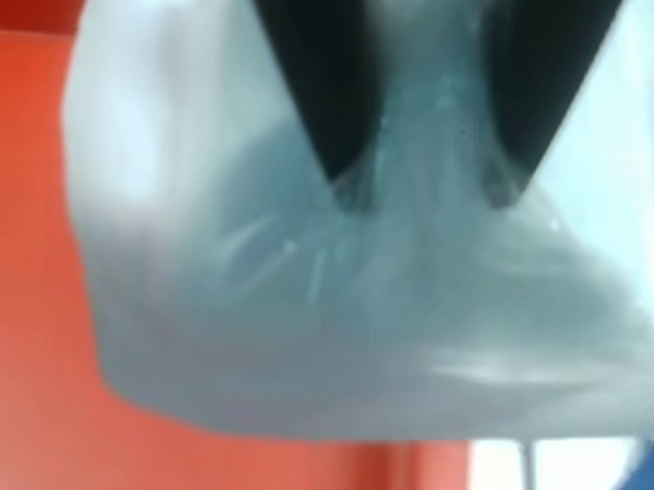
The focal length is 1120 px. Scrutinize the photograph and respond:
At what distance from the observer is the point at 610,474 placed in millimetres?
385

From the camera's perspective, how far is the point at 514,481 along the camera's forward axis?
0.38 meters

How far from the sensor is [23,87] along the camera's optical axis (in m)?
0.45

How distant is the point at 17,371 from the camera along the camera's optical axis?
1.285 ft

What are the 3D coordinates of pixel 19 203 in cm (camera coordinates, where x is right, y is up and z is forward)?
(-11.3, 1.5, 42.3)

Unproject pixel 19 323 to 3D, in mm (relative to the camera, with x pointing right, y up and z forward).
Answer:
(-106, -27, 400)

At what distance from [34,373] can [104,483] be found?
4.7 cm

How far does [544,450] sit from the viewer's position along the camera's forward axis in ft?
1.28

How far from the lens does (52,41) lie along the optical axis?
0.46 metres

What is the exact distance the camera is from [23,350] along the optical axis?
39.5cm

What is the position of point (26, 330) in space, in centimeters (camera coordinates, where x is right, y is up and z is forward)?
(-10.4, -3.0, 39.9)

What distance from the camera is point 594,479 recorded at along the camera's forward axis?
15.13 inches

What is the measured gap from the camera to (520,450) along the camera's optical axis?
15.27 inches
